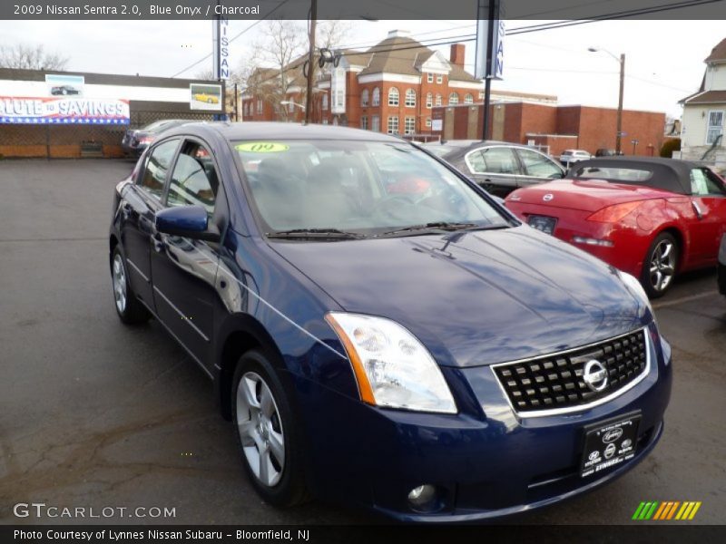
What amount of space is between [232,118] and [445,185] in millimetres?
53014

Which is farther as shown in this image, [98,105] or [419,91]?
[419,91]

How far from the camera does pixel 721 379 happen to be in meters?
4.48

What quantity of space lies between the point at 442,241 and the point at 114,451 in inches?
78.8

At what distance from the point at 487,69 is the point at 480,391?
16001mm

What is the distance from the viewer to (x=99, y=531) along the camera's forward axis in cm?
271

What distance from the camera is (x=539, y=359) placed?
7.82 feet

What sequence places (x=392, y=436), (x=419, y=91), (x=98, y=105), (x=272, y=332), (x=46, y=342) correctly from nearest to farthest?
1. (x=392, y=436)
2. (x=272, y=332)
3. (x=46, y=342)
4. (x=98, y=105)
5. (x=419, y=91)

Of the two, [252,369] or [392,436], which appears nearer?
[392,436]

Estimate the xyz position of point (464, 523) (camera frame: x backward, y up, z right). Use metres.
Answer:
(-2.28, -0.88, 0.35)

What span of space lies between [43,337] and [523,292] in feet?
13.1

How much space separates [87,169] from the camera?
20.3m

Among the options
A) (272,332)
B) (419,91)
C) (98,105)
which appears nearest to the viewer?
(272,332)

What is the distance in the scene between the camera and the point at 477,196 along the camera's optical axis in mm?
4090

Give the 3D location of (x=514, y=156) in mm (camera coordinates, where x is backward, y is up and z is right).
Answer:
(-9938, 1762, 2301)

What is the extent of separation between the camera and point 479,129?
214 ft

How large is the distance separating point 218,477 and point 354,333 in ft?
4.03

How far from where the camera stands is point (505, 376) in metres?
2.33

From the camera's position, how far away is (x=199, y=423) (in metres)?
3.68

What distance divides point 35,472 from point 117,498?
1.69ft

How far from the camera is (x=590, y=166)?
7.92 m

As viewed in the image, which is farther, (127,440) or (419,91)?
(419,91)

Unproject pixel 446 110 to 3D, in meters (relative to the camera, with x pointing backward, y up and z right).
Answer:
(-70.75, 17.56, 9.00)
